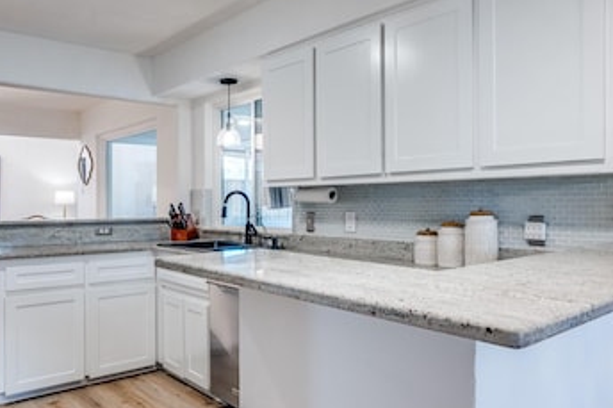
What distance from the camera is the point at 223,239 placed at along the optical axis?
4.07 meters

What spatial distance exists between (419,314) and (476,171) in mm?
1484

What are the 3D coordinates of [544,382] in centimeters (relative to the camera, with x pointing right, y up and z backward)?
(49, -37, -109)

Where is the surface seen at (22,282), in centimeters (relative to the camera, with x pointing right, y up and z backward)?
(-173, -48, -315)

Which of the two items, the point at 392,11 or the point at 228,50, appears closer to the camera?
the point at 392,11

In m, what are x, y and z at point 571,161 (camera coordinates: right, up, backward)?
(0.94, 0.15, -1.88)

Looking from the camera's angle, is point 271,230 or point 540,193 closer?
point 540,193

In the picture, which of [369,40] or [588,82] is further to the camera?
[369,40]

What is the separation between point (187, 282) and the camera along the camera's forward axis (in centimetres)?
331

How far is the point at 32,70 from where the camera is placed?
381 centimetres

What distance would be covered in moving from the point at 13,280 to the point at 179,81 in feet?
6.16

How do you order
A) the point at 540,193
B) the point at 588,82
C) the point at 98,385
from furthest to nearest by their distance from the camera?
1. the point at 98,385
2. the point at 540,193
3. the point at 588,82

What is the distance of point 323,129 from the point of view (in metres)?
2.88

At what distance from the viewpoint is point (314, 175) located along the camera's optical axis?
2.95 m

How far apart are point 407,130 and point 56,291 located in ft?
7.85

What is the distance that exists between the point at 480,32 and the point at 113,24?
2.58 m

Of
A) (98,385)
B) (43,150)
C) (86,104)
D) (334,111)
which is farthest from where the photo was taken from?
(43,150)

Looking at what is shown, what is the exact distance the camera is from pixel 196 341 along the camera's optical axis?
321 cm

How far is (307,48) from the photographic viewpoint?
9.74 ft

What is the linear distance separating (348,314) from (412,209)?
1679 mm

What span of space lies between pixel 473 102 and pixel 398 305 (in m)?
1.53

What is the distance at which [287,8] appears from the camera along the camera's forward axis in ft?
10.1

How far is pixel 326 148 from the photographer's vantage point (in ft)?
9.39
